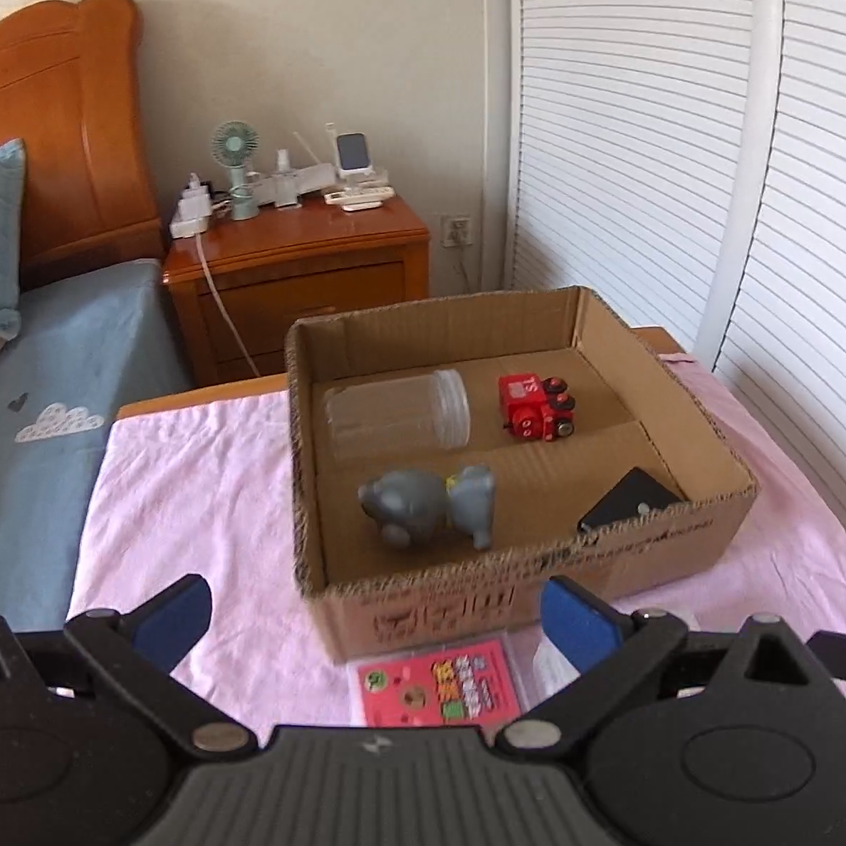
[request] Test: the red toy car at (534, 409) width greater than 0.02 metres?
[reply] Yes
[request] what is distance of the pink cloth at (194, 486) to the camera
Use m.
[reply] Around 0.373 metres
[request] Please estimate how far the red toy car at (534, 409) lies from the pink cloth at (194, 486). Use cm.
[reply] Around 24.8 centimetres
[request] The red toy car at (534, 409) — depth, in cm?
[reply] Around 35.1 centimetres
